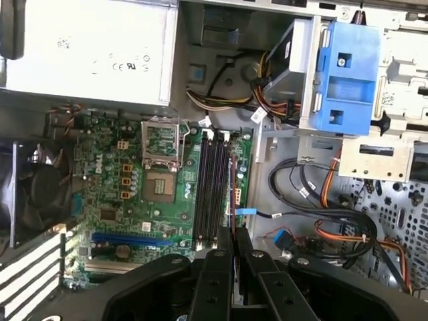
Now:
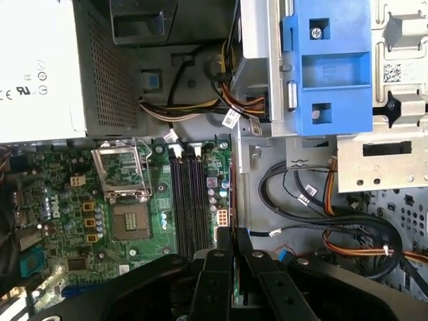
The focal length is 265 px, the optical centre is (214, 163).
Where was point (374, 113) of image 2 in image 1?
[371, 124]
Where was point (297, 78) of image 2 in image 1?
[323, 90]
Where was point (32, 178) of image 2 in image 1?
[85, 136]
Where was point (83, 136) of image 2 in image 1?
[167, 105]
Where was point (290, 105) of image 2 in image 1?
[315, 109]
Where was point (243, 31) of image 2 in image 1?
[292, 52]
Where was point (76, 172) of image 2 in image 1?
[122, 138]
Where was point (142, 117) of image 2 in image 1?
[185, 102]
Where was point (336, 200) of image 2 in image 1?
[330, 197]
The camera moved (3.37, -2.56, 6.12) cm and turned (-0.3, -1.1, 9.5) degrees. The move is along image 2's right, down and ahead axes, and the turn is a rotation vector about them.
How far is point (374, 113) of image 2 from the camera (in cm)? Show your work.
Same point in image 1: (371, 124)
Lens distortion: small
With the camera's turn undone = (371, 124) rotated by (0.3, 1.1, -9.5) degrees = (369, 96)
Parallax in y = 96 - 113 = -17 px
Pixels from centre = 96 - 163 = -67 px
Depth = (focal length * move down - pixels from centre * move ahead) / parallax = (265 * (-2.56) - (-67) * 6.12) / (-17) = (-678.4 - (-410.04)) / (-17) = -268.36 / (-17) = 15.8 cm
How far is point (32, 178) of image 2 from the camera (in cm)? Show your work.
Same point in image 1: (85, 136)
Lens distortion: small
With the camera's turn undone = (85, 136) rotated by (0.3, 1.1, -9.5) degrees = (88, 156)
Parallax in x = 88 - 32 = 56 px
Pixels from centre = 88 - 214 = -126 px
Depth = (focal length * move right - pixels from centre * move ahead) / parallax = (265 * 3.37 - (-126) * 6.12) / 56 = (893.05 - (-771.12)) / 56 = 1664.17 / 56 = 29.7 cm
